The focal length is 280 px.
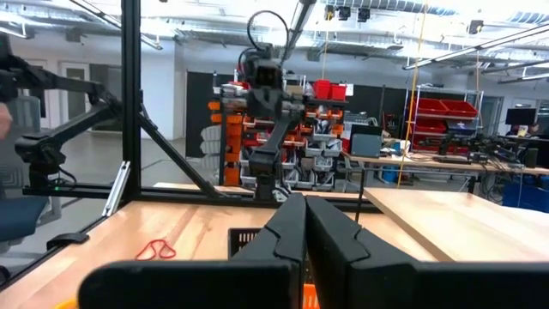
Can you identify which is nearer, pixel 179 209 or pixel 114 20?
pixel 179 209

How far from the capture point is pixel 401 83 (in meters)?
4.321

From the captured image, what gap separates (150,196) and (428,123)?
3.784 meters

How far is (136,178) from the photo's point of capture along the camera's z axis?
74.5cm

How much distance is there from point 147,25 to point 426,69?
4313 millimetres

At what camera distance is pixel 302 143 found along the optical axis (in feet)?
7.702

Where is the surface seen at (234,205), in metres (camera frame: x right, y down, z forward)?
(-0.114, 0.139, 0.766)

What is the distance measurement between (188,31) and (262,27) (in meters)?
1.123

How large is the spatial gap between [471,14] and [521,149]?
1.998 meters

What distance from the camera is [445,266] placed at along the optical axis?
1.35 inches

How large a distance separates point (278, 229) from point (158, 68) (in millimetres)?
4636

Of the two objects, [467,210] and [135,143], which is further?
[135,143]

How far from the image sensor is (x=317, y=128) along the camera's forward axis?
2.334 m

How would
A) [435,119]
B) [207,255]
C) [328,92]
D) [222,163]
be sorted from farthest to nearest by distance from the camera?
1. [435,119]
2. [222,163]
3. [328,92]
4. [207,255]

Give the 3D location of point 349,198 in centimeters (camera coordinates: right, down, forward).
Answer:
(22.5, 13.2, 84.2)

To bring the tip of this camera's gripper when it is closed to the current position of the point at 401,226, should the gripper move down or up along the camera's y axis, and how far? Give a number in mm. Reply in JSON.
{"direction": "down", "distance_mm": 69}

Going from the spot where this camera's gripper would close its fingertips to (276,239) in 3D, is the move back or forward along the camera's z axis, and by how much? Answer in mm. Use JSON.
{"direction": "back", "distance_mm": 42}

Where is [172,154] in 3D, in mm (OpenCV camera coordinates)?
(-276, -4, 741)

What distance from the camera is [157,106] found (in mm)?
4145

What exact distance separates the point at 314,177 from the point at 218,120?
1.105m

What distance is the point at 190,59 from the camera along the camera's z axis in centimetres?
416.3

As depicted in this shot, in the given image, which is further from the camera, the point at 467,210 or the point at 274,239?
the point at 467,210

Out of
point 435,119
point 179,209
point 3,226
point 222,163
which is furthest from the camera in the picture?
point 435,119

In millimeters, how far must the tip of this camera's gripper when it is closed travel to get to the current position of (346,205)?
716

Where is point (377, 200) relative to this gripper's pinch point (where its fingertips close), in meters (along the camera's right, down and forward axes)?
(0.140, 0.049, 0.302)

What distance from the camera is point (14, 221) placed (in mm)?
1277

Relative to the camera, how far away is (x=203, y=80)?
3.799m
